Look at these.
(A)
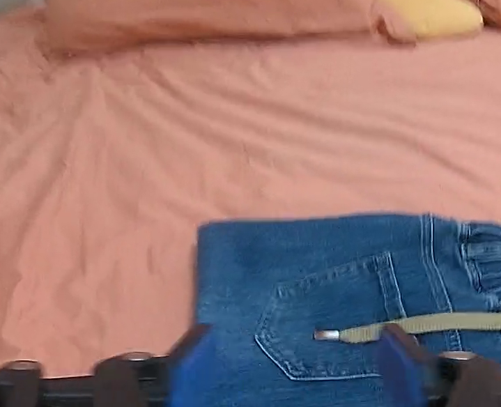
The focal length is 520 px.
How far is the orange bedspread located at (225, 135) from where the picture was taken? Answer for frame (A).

70.4 cm.

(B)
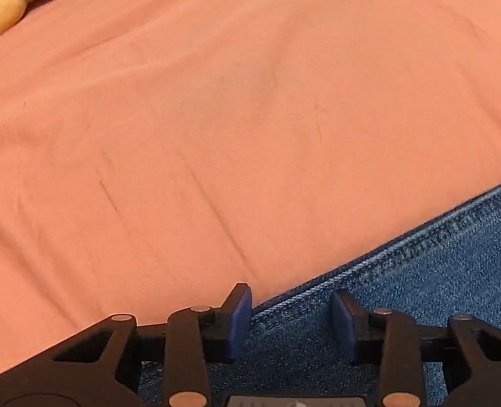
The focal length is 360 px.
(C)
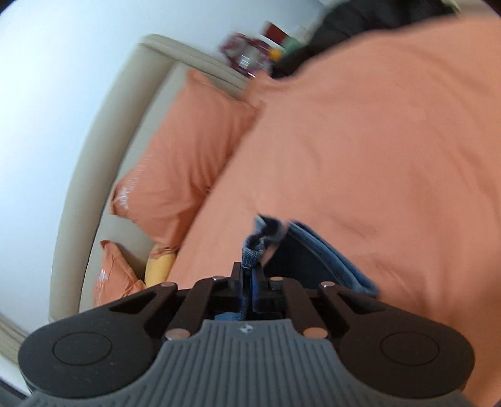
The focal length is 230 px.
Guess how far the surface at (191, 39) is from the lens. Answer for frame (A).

89.4 cm.

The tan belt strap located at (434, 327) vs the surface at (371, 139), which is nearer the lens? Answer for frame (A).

The tan belt strap located at (434, 327).

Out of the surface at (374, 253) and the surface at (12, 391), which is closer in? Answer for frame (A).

The surface at (12, 391).

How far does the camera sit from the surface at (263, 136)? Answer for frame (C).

51.4 cm.

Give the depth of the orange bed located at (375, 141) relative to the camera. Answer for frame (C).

20.2 cm.

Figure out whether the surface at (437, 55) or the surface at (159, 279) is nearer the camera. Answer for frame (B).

The surface at (159, 279).

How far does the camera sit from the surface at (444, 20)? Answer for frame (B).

22.4 cm.

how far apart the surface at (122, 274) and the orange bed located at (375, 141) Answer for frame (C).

101.4 cm.

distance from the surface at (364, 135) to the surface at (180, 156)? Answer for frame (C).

62.2 cm.

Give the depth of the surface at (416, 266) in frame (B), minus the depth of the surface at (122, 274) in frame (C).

-74.0 cm.

